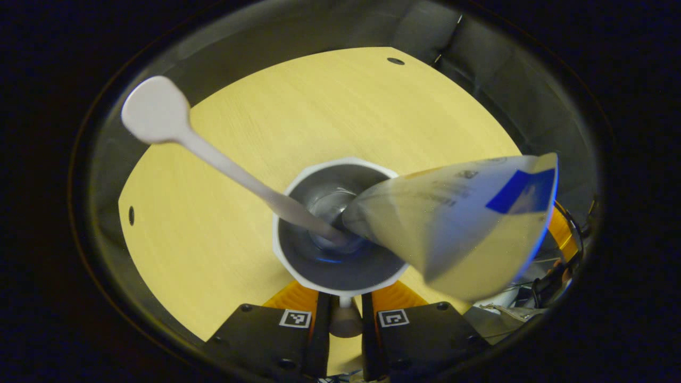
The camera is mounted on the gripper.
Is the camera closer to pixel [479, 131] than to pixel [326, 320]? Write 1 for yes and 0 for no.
0
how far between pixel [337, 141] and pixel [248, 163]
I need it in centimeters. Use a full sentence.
The distance separating pixel [337, 141] and pixel [248, 163] is roughly 13.6 centimetres.
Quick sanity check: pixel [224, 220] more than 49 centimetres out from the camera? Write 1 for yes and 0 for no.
0
